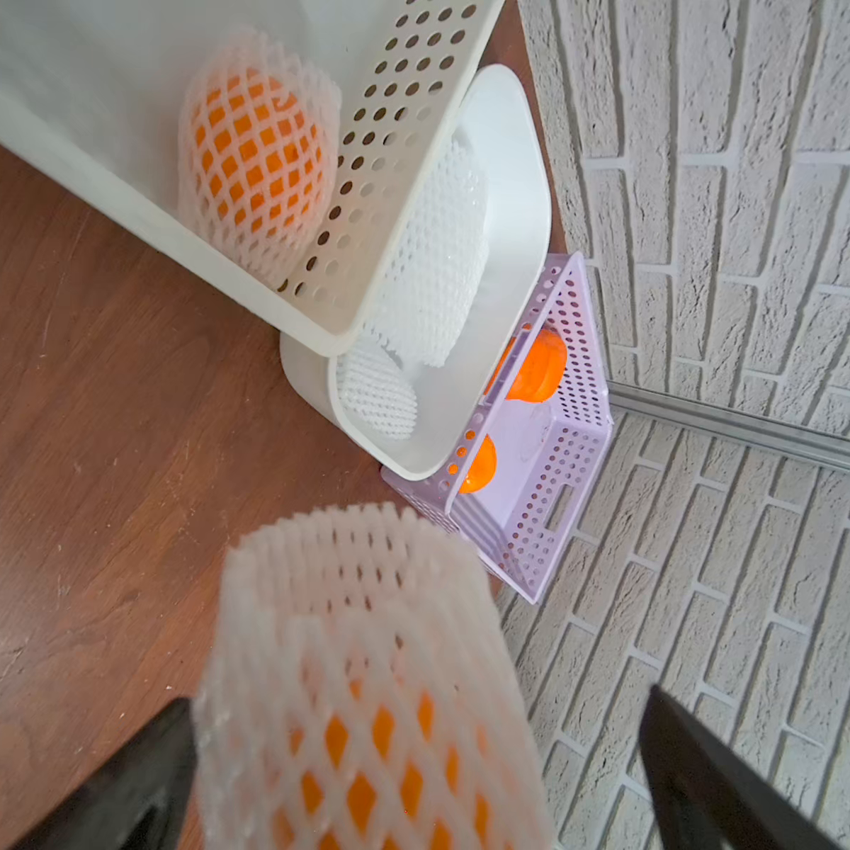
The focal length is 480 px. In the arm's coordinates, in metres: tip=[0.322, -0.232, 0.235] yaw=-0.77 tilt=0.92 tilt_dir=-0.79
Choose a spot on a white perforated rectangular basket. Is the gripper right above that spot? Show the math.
White perforated rectangular basket: pixel (66, 75)
Going straight down, the gripper lands at: (33, 411)
Gap right in the image ≈ 0.049 m
Gap up in the image ≈ 0.122 m
Image right, in the arm's axes = (cos(yaw), sin(yaw)) = (cos(-0.77), sin(-0.77)) = (0.718, -0.696)
Image up, in the arm's axes = (-sin(yaw), cos(yaw)) = (0.696, 0.718)
Move = gap right × image right + gap up × image up = 0.049 × (0.718, -0.696) + 0.122 × (0.696, 0.718) = (0.120, 0.053) m
New position = tip + move = (0.322, -0.232) + (0.120, 0.053) = (0.442, -0.179) m
Distance to move = √(0.120² + 0.053²) = 0.131 m
Lined up (within 0.02 m)? 0.131 ≥ 0.02, so no
